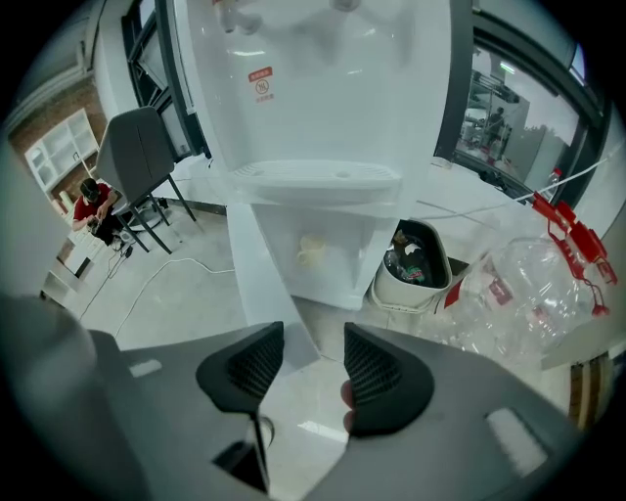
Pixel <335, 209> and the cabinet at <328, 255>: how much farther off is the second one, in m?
~0.290 m.
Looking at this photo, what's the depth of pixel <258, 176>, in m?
~0.166 m.
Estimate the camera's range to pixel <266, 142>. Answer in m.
~0.174 m.
